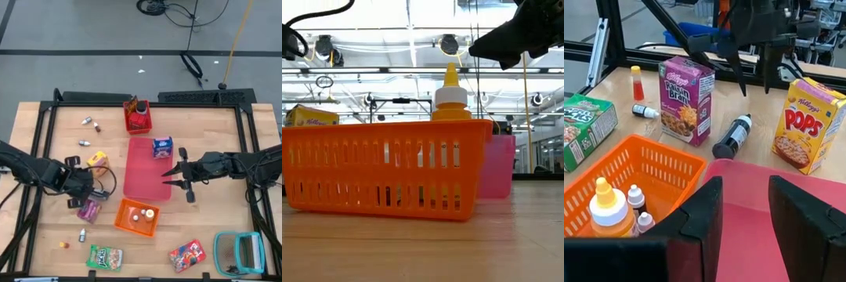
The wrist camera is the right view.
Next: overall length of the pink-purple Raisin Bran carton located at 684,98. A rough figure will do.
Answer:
about 13cm
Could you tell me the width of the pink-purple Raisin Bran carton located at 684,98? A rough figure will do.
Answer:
about 8cm
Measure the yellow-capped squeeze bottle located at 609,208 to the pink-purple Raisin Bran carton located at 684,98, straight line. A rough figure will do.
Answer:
about 21cm
